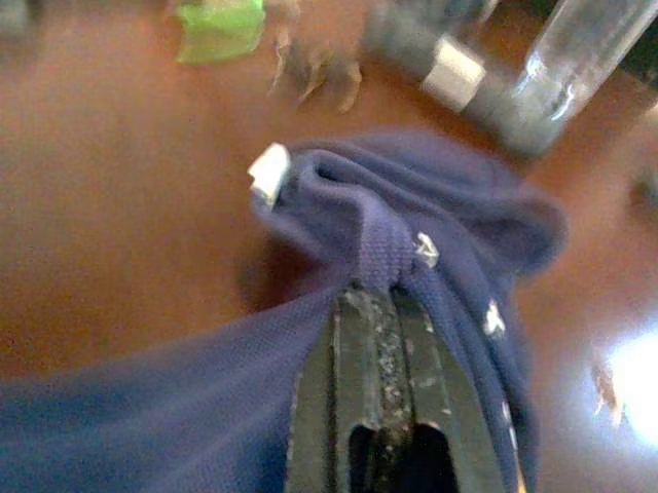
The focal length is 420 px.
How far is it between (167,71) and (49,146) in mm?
107

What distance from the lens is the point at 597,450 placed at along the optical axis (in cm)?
19.1

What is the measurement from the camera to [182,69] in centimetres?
31.6

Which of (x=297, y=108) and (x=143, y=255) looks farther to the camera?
(x=297, y=108)

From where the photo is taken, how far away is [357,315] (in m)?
0.085

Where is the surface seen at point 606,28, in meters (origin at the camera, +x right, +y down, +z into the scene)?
(0.245, -0.188, 0.367)

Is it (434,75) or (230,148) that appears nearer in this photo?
(230,148)

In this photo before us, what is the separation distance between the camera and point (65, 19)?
12.96 inches

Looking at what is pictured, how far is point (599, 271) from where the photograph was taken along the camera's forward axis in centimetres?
26.5

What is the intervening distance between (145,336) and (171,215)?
72 mm

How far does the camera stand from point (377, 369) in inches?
2.88

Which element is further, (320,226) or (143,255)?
(143,255)

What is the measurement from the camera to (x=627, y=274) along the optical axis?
26.9 cm

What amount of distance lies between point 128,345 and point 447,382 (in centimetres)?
15.9

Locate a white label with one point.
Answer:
(269, 171)

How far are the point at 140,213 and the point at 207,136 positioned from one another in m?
0.076

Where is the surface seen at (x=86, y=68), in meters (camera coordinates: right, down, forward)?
(-0.174, -0.124, 0.297)

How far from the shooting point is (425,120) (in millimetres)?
337
